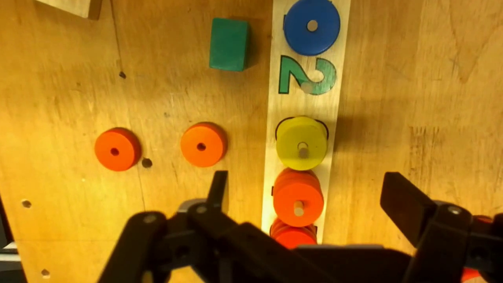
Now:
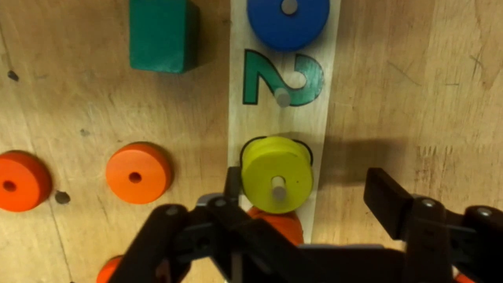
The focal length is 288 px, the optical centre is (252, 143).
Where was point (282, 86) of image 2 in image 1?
[306, 81]
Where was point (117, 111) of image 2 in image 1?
[190, 99]
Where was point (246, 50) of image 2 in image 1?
[281, 56]
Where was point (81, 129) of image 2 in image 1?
[164, 113]
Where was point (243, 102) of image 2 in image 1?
[279, 92]
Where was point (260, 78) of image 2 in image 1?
[291, 74]
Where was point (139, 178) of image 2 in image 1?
[203, 148]
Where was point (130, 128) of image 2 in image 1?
[198, 112]
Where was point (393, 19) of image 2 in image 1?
[389, 33]
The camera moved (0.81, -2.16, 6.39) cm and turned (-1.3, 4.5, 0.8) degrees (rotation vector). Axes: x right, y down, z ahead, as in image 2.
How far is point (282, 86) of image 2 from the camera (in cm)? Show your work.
Match in image 1: (306, 81)
Lens distortion: small
With the camera's turn undone = (306, 81) rotated by (1.3, -4.5, -0.8) degrees = (282, 74)
Parallax in y = 74 - 86 = -12 px
Pixels from centre = 74 - 143 = -69 px
Depth = (focal length * move down - pixels from centre * move ahead) / parallax = (288 * (-2.16) - (-69) * 6.39) / (-12) = (-622.08 - (-440.91)) / (-12) = -181.17 / (-12) = 15.1 cm
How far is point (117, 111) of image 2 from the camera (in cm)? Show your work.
Match in image 1: (190, 99)
Lens distortion: small
With the camera's turn undone = (190, 99) rotated by (1.3, -4.5, -0.8) degrees = (165, 92)
Parallax in x = 165 - 117 = 48 px
Pixels from centre = 165 - 252 = -87 px
Depth = (focal length * move right - pixels from centre * move ahead) / parallax = (288 * 0.81 - (-87) * 6.39) / 48 = (233.28 - (-555.93)) / 48 = 789.21 / 48 = 16.4 cm
